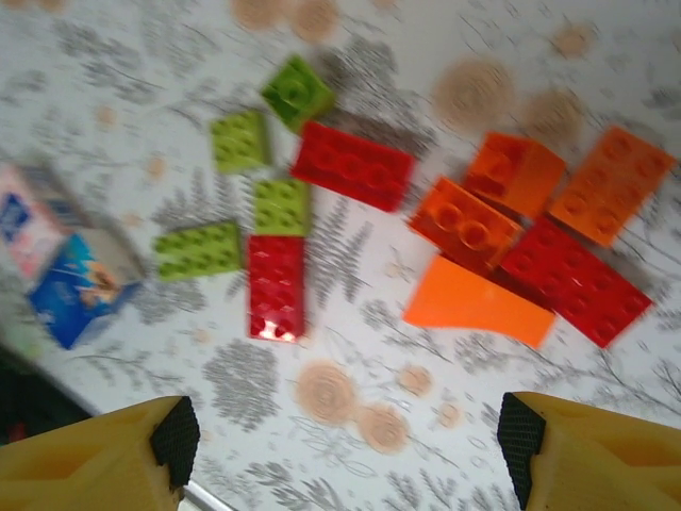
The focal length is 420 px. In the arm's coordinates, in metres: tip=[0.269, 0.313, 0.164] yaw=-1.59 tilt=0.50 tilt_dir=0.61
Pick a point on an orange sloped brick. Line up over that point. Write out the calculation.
Orange sloped brick: pixel (452, 297)
Going straight down, the gripper lands at: (419, 315)
Gap right in the image ≈ 0.017 m
Gap up in the image ≈ 0.009 m
Image right, in the arm's axes = (cos(yaw), sin(yaw)) = (cos(-1.59), sin(-1.59)) = (-0.019, -1.000)
Image up, in the arm's axes = (-sin(yaw), cos(yaw)) = (1.000, -0.019)
Move = gap right · image right + gap up · image up = 0.017 · (-0.019, -1.000) + 0.009 · (1.000, -0.019) = (0.009, -0.017) m
Goal = tip + move = (0.269, 0.313) + (0.009, -0.017) = (0.278, 0.296) m
Distance to move = √(0.009² + (-0.017)²) = 0.019 m
Lined up before the move (within 0.02 m)? 0.019 < 0.02, so yes
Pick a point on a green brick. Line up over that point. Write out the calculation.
Green brick: pixel (296, 95)
Going straight down, the gripper lands at: (419, 315)
Gap right in the image ≈ -0.067 m
Gap up in the image ≈ 0.121 m
Image right, in the arm's axes = (cos(yaw), sin(yaw)) = (cos(-1.59), sin(-1.59)) = (-0.019, -1.000)
Image up, in the arm's axes = (-sin(yaw), cos(yaw)) = (1.000, -0.019)
Move = gap right · image right + gap up · image up = -0.067 · (-0.019, -1.000) + 0.121 · (1.000, -0.019) = (0.122, 0.065) m
Goal = tip + move = (0.269, 0.313) + (0.122, 0.065) = (0.391, 0.378) m
Distance to move = √(0.122² + 0.065²) = 0.138 m
Lined up before the move (within 0.02 m)? 0.138 ≥ 0.02, so no
